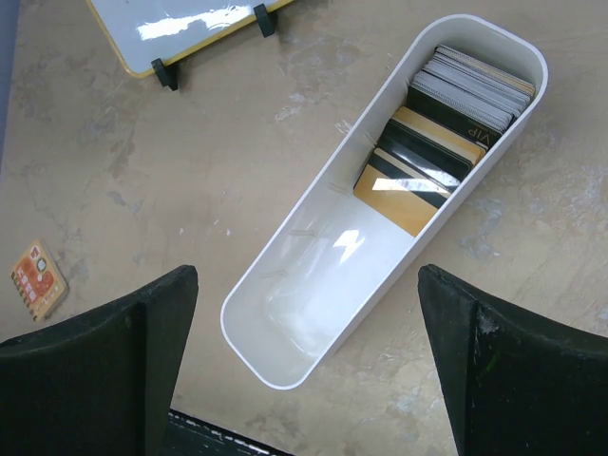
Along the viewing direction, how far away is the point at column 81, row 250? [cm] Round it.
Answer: about 55 cm
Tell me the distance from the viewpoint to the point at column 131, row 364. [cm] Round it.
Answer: about 10 cm
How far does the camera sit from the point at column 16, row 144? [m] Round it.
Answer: about 0.62 m
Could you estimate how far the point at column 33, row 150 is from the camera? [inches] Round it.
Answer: about 24 in
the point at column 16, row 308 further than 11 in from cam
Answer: yep
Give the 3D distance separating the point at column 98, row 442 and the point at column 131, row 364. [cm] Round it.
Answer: about 2 cm
